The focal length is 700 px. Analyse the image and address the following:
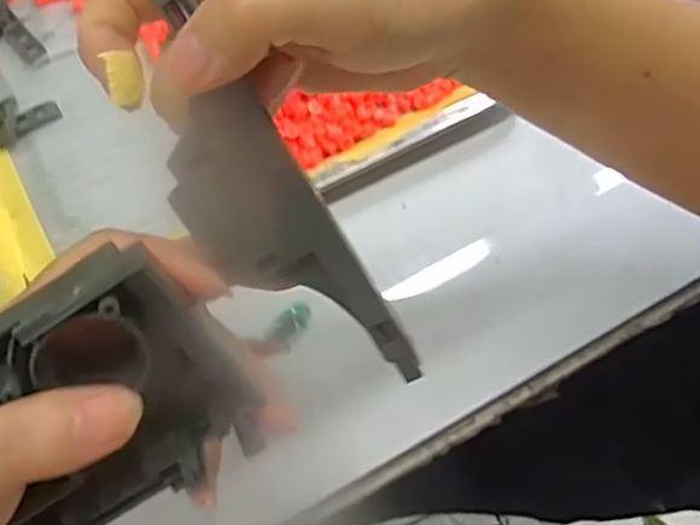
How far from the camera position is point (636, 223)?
41.4 cm

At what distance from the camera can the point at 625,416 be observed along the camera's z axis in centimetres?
91.7

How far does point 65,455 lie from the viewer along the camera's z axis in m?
0.16

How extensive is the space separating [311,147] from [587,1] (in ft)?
0.64

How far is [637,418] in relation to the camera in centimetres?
91.1

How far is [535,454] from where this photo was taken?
0.96 m

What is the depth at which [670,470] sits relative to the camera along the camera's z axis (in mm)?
905

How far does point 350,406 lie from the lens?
39.9cm

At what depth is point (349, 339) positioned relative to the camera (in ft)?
1.31

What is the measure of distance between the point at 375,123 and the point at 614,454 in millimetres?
662

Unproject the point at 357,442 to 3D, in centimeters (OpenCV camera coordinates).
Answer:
(0.1, 9.6, 39.8)

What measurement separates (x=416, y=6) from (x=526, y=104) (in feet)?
0.31

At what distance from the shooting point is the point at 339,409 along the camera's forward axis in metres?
0.40

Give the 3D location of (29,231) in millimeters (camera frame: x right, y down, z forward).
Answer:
(-184, -18, 376)

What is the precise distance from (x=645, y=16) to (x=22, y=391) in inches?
8.71

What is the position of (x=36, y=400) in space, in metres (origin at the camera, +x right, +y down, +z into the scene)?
(-0.076, 0.033, 0.163)
